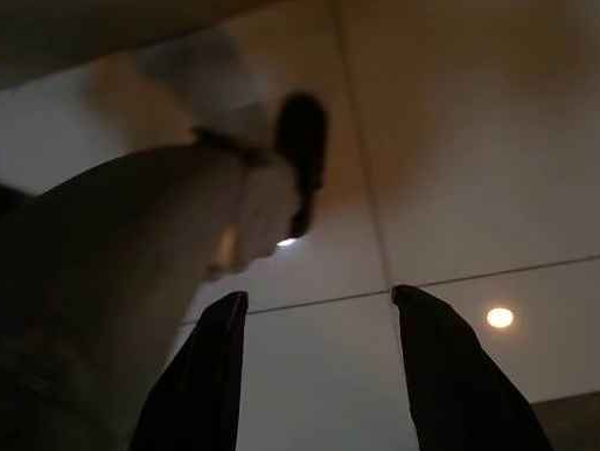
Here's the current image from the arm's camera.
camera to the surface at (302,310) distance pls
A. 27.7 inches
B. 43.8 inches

A. 27.7 inches

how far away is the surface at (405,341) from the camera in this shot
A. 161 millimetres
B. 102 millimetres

B. 102 millimetres

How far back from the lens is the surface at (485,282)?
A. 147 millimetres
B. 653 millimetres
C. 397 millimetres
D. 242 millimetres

B. 653 millimetres

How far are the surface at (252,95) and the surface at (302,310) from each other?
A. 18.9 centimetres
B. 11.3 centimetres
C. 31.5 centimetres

C. 31.5 centimetres

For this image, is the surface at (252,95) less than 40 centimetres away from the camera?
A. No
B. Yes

A. No

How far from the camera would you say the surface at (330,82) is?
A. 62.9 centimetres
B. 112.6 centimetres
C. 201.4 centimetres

A. 62.9 centimetres

